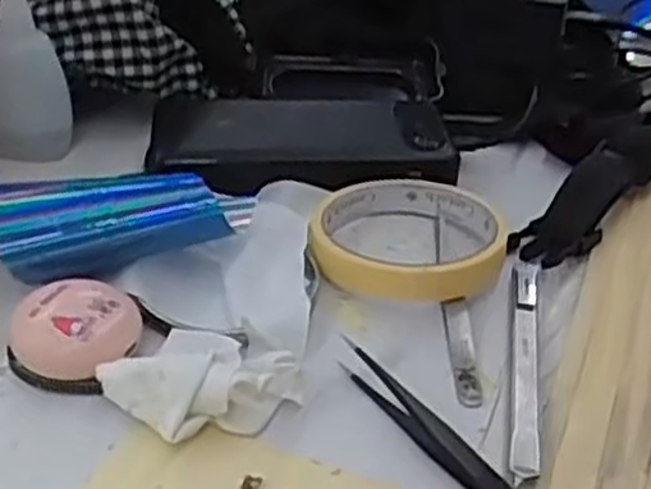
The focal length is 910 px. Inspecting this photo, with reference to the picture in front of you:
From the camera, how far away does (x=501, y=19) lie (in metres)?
0.59

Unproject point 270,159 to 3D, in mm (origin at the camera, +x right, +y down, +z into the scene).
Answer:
(-27, -42, 453)

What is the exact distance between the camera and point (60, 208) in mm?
370

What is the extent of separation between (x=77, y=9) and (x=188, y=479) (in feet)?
0.90

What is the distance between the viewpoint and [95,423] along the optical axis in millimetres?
324

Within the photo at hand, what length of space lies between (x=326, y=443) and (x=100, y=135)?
0.25 m

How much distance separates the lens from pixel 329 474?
0.31 meters

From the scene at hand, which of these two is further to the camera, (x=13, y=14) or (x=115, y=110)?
(x=115, y=110)

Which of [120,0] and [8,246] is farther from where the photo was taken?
[120,0]

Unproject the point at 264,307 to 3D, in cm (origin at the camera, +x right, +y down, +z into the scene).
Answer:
(-2.5, 2.6, 37.0)

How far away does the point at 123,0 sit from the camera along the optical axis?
46.9 cm

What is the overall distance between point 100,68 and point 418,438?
0.902ft

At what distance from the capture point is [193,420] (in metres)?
0.32

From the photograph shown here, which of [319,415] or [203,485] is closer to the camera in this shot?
[203,485]

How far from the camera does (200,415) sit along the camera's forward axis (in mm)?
321

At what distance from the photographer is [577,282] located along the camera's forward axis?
16.42 inches

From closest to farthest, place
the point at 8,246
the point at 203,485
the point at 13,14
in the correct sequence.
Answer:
the point at 203,485
the point at 8,246
the point at 13,14

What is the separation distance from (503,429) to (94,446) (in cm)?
14.7

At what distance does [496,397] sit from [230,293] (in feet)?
0.38

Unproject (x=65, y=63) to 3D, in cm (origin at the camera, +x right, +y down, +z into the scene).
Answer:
(-13.9, -9.7, 48.6)

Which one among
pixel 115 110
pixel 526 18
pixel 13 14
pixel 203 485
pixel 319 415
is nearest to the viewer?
pixel 203 485

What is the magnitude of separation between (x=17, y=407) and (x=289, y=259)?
0.431ft

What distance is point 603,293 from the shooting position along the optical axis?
1.335 feet
